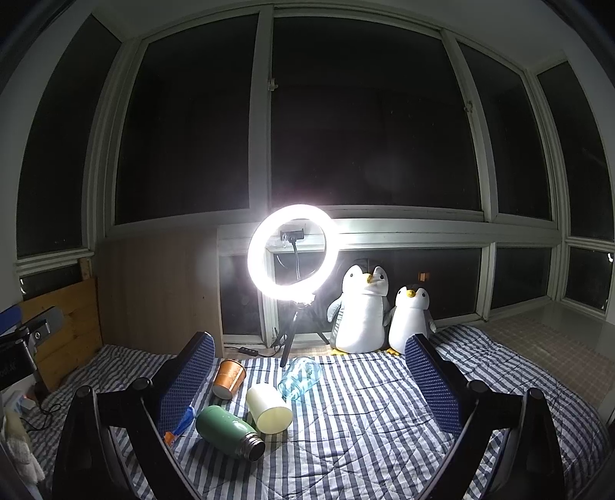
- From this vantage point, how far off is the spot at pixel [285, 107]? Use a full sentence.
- Relative to the camera, the spot at pixel [285, 107] sits at a depth of 702 mm.
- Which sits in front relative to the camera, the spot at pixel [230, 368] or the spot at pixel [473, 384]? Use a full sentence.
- Of the spot at pixel [230, 368] and the spot at pixel [473, 384], the one in front from the camera's view is the spot at pixel [473, 384].
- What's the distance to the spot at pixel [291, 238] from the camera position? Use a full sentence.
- The spot at pixel [291, 238] sits 678 mm from the camera.
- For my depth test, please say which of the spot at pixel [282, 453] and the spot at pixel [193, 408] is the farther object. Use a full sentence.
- In this photo, of the spot at pixel [282, 453] and the spot at pixel [193, 408], the more distant one is the spot at pixel [193, 408].
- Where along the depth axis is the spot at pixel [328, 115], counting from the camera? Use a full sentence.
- From where the picture was taken, the spot at pixel [328, 115] is about 716 mm away.
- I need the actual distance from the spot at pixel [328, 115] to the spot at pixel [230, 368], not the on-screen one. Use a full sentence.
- The direct distance between the spot at pixel [328, 115] and the spot at pixel [230, 368] works out to 851 mm.
